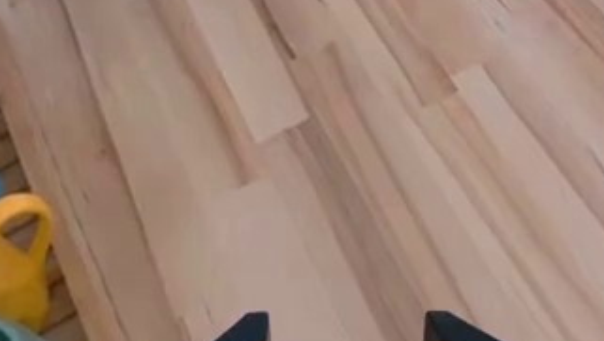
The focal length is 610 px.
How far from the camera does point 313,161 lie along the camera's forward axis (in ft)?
1.354

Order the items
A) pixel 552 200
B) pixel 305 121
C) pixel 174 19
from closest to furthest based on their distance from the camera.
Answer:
1. pixel 552 200
2. pixel 305 121
3. pixel 174 19

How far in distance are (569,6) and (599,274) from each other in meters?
0.195

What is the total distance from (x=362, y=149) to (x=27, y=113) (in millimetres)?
256

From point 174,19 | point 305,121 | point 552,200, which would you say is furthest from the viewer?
point 174,19

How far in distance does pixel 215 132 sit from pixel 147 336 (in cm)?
14.7

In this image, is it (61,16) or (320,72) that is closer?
(320,72)

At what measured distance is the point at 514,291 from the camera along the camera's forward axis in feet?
1.150

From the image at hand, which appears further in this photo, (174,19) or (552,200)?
(174,19)

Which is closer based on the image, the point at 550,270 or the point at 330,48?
the point at 550,270

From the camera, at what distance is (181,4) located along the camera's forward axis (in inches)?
19.64

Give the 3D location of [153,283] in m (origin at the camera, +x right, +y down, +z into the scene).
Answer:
(-0.095, 0.072, 0.389)

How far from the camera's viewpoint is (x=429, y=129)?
0.410 metres

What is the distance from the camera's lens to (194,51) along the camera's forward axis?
474mm

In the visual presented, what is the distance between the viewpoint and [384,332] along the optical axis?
351 mm

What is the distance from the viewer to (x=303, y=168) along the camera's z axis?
41.1 centimetres

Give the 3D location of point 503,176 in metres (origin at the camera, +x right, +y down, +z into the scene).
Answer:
(0.125, 0.004, 0.385)

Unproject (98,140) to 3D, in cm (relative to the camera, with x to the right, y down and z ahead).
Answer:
(-14.8, -2.1, 45.0)

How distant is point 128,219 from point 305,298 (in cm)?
13.5

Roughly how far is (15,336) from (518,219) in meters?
0.284

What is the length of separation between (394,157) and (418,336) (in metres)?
0.118

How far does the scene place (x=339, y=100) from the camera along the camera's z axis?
1.415 feet

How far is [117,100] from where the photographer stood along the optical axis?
46.4cm
